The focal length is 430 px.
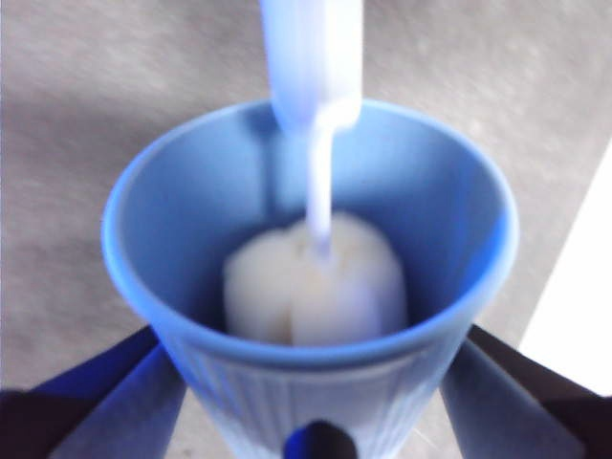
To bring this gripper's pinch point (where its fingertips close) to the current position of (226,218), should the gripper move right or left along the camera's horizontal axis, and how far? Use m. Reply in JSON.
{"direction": "left", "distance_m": 0.024}

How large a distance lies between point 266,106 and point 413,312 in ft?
0.23

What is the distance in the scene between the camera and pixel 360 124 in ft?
0.37

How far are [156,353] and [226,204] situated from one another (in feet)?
0.13

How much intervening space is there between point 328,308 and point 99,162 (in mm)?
107

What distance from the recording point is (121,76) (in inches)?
5.98

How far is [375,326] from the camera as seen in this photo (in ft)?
0.36

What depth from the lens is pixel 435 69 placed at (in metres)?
0.28

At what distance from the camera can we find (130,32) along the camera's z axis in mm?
148

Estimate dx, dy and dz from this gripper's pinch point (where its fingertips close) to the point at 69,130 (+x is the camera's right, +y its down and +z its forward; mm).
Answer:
(-83, -59, 13)

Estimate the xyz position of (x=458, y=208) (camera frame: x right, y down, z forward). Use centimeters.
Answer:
(3.3, -0.4, 9.8)

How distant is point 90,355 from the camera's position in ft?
0.61

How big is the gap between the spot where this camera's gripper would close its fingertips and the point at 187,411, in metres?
0.15

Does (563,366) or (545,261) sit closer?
(545,261)

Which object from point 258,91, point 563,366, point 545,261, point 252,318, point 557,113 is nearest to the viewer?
point 252,318

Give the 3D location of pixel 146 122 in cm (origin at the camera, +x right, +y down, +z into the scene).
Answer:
(-6.3, -4.0, 16.4)

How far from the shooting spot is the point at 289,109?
105 mm

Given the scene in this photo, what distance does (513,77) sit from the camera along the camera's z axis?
1.162ft

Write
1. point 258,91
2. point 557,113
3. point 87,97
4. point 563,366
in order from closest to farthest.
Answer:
point 87,97
point 258,91
point 557,113
point 563,366

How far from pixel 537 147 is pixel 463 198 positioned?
41.9cm

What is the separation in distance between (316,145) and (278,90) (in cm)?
1.6

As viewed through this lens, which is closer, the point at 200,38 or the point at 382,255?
the point at 382,255

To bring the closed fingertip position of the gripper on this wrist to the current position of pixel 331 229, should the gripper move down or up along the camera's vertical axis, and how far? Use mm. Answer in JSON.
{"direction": "up", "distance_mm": 26}

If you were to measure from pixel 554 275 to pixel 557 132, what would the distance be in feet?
1.07

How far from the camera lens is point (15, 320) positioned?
0.16 metres

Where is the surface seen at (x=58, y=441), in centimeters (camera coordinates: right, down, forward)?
(-3.8, 3.2, 6.4)

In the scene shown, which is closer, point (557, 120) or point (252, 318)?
point (252, 318)
